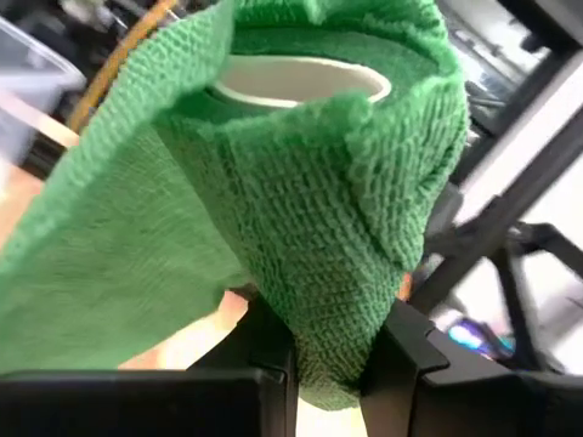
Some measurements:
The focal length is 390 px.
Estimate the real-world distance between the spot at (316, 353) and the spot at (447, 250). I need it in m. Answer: 0.476 metres
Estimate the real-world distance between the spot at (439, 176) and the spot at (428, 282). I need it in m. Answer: 0.494 metres
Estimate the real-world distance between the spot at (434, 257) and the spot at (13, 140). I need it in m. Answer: 0.498 metres
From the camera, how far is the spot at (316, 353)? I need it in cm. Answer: 8.0 centimetres
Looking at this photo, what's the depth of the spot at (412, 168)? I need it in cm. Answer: 6.3 centimetres
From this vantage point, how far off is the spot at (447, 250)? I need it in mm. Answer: 514 millimetres
